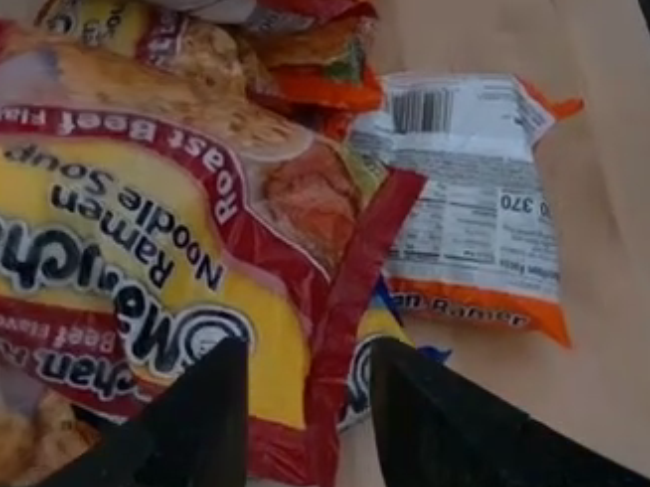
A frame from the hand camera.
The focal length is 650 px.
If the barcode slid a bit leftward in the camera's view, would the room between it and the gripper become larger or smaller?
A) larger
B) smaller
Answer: B)
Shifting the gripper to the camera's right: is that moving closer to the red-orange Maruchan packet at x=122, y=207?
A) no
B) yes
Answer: A)
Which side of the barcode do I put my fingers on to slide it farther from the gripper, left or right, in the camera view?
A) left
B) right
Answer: A)
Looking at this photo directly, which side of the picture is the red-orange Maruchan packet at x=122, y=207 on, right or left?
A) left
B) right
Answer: A)
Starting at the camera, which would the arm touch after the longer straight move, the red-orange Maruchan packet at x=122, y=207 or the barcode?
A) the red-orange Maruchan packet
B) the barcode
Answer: B)
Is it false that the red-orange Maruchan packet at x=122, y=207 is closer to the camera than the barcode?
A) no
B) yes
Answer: A)
